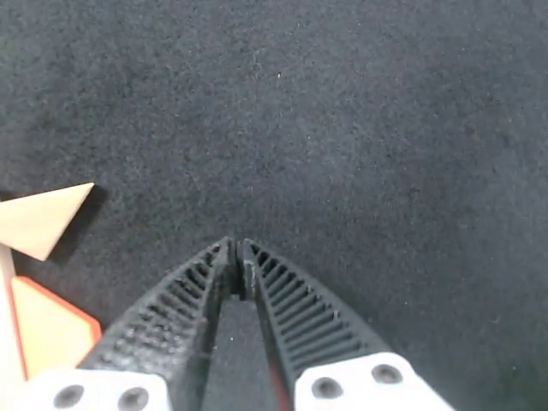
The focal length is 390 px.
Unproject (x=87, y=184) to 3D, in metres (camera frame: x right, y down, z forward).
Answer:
(-0.081, -0.009, 0.160)

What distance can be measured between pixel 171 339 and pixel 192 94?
0.116 metres

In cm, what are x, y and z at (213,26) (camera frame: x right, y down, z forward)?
(-3.2, -8.3, 17.8)

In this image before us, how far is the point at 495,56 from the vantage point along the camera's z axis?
17.7cm

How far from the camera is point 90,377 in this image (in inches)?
2.92

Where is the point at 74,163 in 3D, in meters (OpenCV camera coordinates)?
(-0.087, -0.018, 0.164)

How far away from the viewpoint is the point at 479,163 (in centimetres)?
16.7

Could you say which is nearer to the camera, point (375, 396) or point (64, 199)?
point (375, 396)

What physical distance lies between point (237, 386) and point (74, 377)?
8.6 cm

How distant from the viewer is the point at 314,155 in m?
0.166

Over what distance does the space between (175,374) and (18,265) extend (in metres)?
0.115

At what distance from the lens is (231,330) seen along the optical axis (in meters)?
0.152

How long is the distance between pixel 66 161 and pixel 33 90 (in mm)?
38

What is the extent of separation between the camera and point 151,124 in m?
0.168

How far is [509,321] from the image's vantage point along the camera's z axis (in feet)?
0.506

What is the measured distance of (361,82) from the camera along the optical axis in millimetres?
173

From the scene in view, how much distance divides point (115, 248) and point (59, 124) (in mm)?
60

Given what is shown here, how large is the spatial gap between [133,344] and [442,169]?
0.137 m

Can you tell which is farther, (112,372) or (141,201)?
(141,201)

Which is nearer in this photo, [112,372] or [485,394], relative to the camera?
[112,372]

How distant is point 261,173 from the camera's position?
164mm
